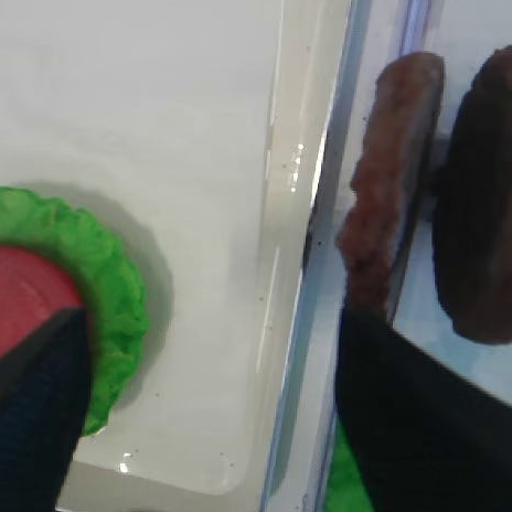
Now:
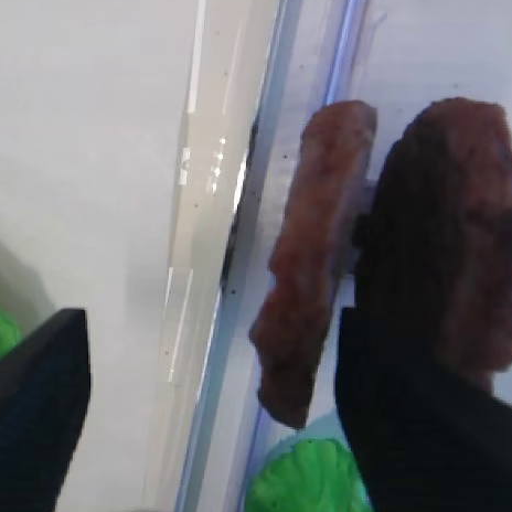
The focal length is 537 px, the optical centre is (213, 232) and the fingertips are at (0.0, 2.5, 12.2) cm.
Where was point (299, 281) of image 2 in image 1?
[376, 193]
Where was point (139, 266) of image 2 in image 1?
[236, 226]
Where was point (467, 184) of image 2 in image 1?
out of view
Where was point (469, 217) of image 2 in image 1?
out of view
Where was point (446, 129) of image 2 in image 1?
[505, 68]
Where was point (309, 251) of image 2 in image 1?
[384, 168]
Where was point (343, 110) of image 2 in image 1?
[413, 58]
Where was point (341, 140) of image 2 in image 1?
[410, 79]
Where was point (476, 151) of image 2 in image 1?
out of view
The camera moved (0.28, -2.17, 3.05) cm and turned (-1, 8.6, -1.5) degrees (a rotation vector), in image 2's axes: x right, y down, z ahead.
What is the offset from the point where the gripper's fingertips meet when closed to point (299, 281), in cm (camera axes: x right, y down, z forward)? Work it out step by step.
Match in image 1: (376, 193)
Lens distortion: small
With the camera's turn undone = (376, 193) rotated by (1, -8.6, 1.5) degrees = (292, 188)
Disparity in y = 188 - 281 = -93 px
Pixels from centre = 188 - 232 = -44 px
Depth = (focal length × move down - pixels from centre × move ahead) / disparity = (537 × (-2.17) - (-44) × 3.05) / (-93) = (-1165.29 - (-134.2)) / (-93) = -1031.09 / (-93) = 11.1 cm
Right of the camera = (x - centre x) × depth / focal length = (299 - 213) × 11.1 / 537 = 1.8 cm
Down from the camera = (y - centre y) × depth / focal length = (281 - 232) × 11.1 / 537 = 1.0 cm
From the fingertips = (right, down, depth) - fingertips = (1.8, 1.0, 11.1) - (0.0, 2.5, 12.2) = (1.8, -1.5, -1.1) cm
Between the fingers? no
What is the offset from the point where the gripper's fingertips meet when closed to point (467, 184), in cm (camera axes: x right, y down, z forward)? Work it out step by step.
Match in image 1: out of view, so can't triangulate
Depth by eye ≈ 11.3 cm
Right of the camera = (x - centre x) × depth / focal length = (467 - 213) × 11.3 / 537 = 5.3 cm
Down from the camera = (y - centre y) × depth / focal length = (184 - 232) × 11.3 / 537 = -1.0 cm
From the fingertips = (right, down, depth) - fingertips = (5.3, -1.0, 11.3) - (0.0, 2.5, 12.2) = (5.3, -3.5, -0.9) cm
Between the fingers? no
